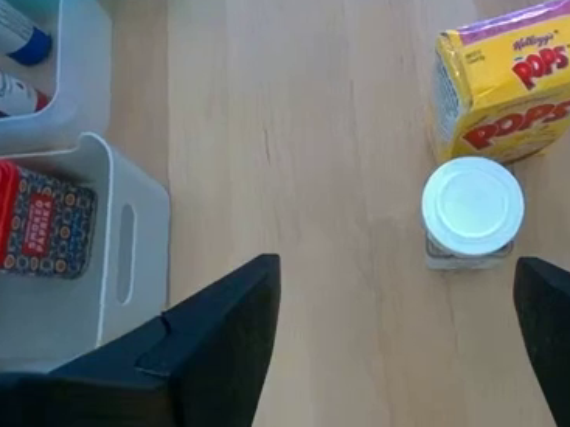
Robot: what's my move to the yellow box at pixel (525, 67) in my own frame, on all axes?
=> 65 mm right / 31 mm up / 124 mm forward
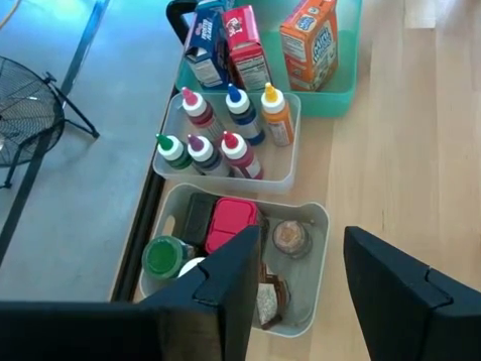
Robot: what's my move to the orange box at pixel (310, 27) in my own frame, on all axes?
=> 35 mm right / 97 mm up / 332 mm forward
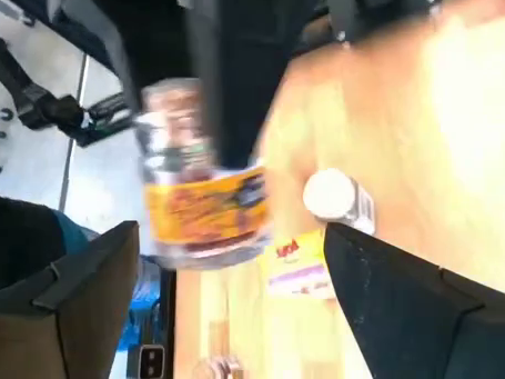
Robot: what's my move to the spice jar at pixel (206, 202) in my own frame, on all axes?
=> 9 mm left / 11 mm up / 2 mm forward
